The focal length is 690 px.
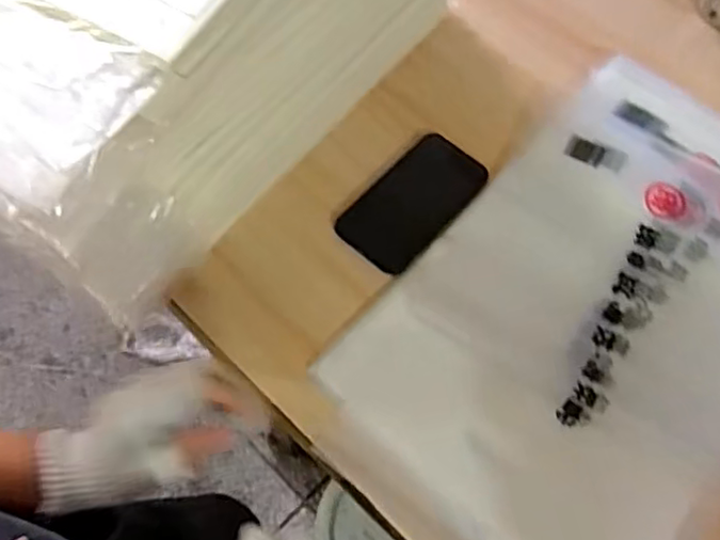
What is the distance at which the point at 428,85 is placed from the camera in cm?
69.9

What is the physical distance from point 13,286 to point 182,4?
1303 mm

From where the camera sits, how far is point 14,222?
0.418 metres

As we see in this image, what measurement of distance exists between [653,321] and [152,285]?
422 millimetres

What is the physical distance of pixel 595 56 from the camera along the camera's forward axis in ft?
2.448

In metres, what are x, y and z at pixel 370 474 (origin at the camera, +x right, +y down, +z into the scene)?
(0.008, 0.158, 0.541)

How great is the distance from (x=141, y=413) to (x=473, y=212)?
0.343 m

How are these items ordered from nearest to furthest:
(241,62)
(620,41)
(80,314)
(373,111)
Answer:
(241,62) → (373,111) → (620,41) → (80,314)

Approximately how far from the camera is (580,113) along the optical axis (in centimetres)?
68.8

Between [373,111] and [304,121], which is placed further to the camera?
[373,111]

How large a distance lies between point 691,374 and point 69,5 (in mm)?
532

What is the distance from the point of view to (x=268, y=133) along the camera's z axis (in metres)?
0.558

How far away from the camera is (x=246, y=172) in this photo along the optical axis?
0.566m

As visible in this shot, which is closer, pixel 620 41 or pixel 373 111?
pixel 373 111

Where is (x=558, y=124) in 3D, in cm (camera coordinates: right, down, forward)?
(19.9, -14.6, 68.3)

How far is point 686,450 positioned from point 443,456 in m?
0.190

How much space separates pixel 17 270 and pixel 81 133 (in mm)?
1319

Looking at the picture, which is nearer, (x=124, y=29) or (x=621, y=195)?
(x=124, y=29)

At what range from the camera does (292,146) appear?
611mm

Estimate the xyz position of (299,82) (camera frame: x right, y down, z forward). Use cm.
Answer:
(-4.9, -15.1, 55.0)

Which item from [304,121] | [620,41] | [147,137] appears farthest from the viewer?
[620,41]

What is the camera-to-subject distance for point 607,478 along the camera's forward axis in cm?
53.4

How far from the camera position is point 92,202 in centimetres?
39.9
